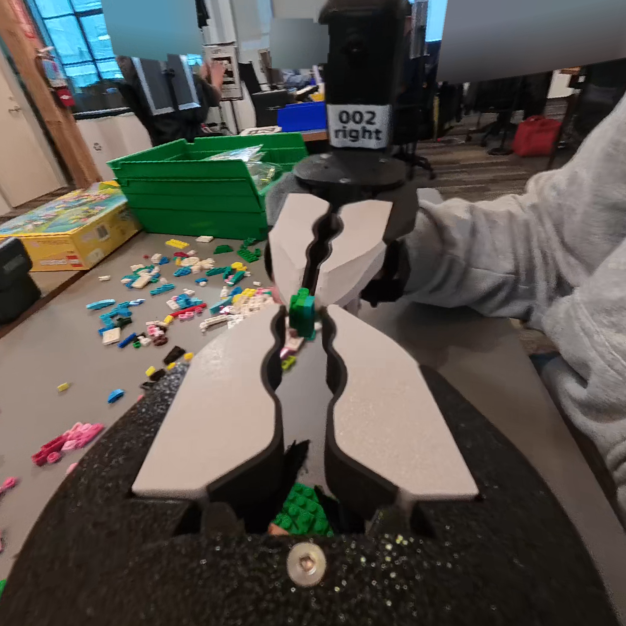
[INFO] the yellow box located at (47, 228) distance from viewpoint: 53.1 centimetres
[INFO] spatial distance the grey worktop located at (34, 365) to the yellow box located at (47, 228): 29.5 centimetres
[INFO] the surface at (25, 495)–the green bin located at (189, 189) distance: 45.9 centimetres
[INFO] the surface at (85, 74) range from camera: 455.8 centimetres
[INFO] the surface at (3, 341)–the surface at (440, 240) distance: 50.7 centimetres
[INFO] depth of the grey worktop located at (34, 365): 34.7 centimetres
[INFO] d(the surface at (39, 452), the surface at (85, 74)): 611.0 centimetres
